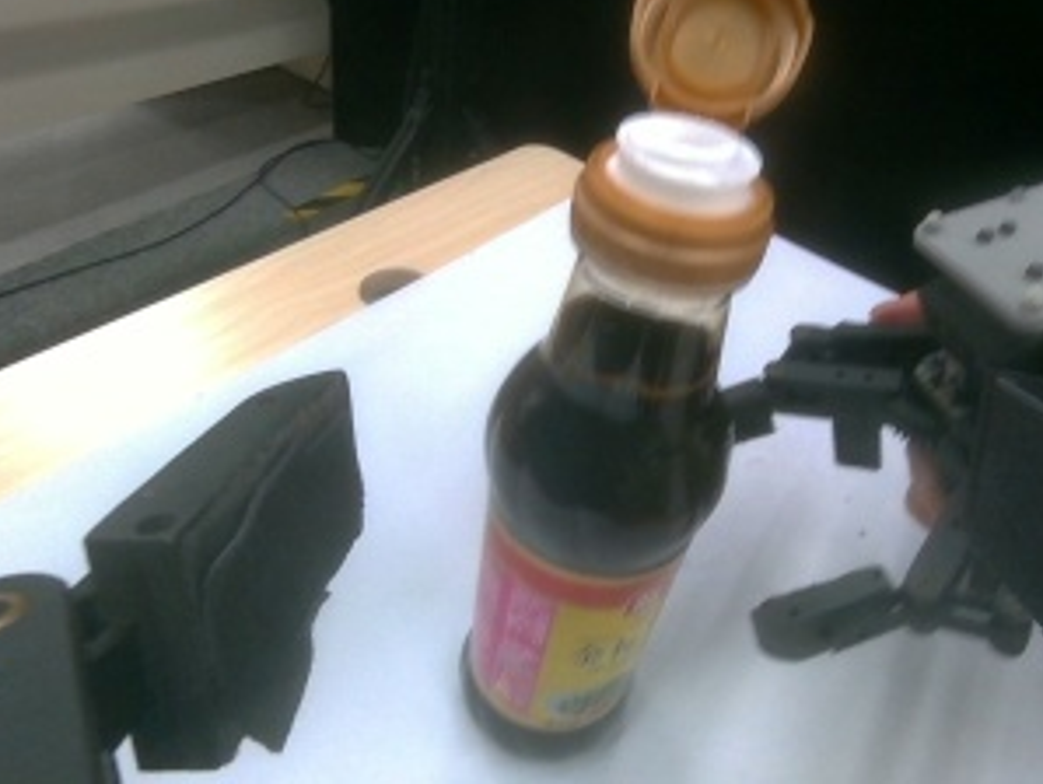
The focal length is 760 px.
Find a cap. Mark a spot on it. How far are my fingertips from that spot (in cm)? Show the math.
Where the fingertips would meet: pixel (653, 414), depth ≈ 11.4 cm
Cap: pixel (726, 22), depth ≈ 16.9 cm
Forward = object depth − fingertip depth = 16.9 − 11.4 = 5.5 cm
Right of the fingertips ≈ 2.1 cm
Down from the fingertips ≈ -8.4 cm
Straight-line distance = √(forward² + right² + down²) = √(5.5² + 2.1² + (-8.4)²) = 10.3 cm
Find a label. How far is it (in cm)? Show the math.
Pixel: (558, 635)
Edges: (478, 615), (638, 652)
Apparent size = √((638 − 478)² + (652 − 615)²) = 164 px
Actual size ≈ 5.1 cm
Distance from the camera = focal length × actual size / apparent size = 760 × 5.1 / 164 = 23.6 cm
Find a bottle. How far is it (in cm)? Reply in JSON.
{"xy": [610, 425], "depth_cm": 17.5}
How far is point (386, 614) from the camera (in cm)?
31.9
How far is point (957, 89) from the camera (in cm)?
80.8
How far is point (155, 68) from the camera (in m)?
1.458
